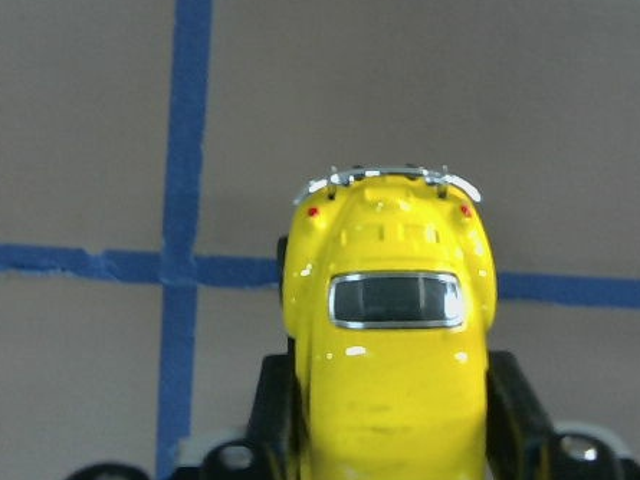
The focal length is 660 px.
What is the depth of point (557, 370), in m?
0.210
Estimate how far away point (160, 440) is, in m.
0.204
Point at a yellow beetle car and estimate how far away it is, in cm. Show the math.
Location: (387, 266)
Endpoints: (286, 331), (486, 331)
Size in pixels = 486 - 286 = 200 px
True size ≈ 4.3 cm
Distance = focal length × true size / size in pixels = 660 × 4.3 / 200 = 14.2 cm
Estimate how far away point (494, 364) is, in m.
0.151
